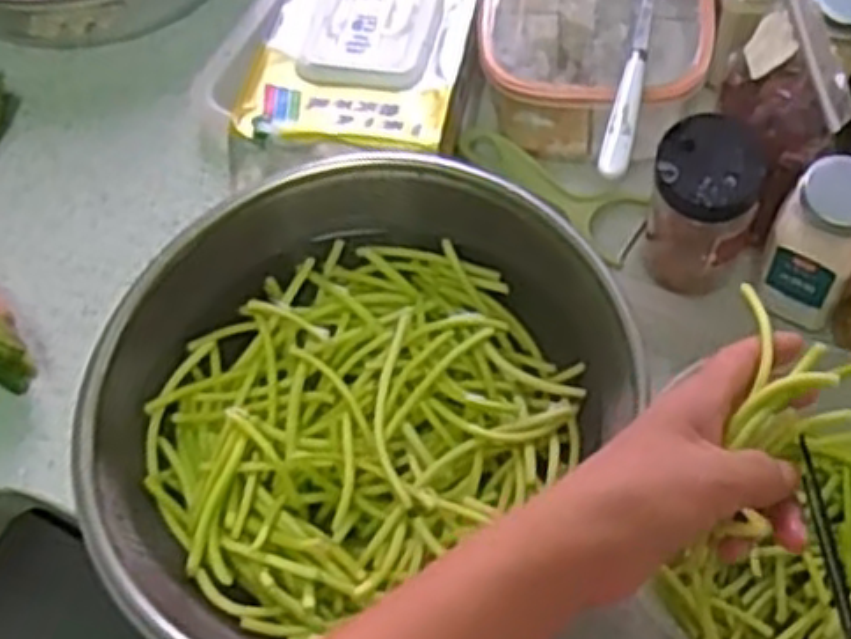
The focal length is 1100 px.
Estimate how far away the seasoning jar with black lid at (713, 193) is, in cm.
62.8
